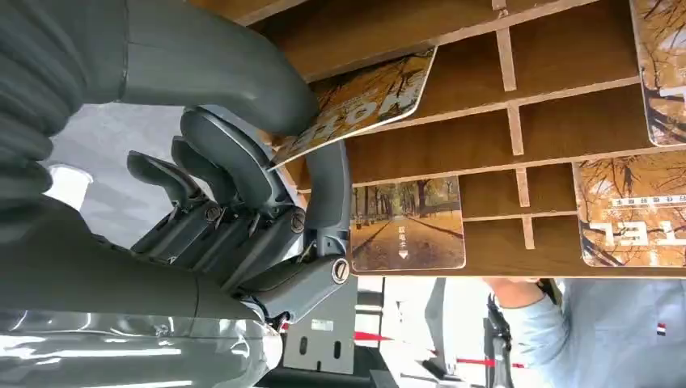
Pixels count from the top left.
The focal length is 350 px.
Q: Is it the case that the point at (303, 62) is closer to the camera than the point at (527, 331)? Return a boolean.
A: true
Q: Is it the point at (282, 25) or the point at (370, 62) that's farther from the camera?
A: the point at (282, 25)
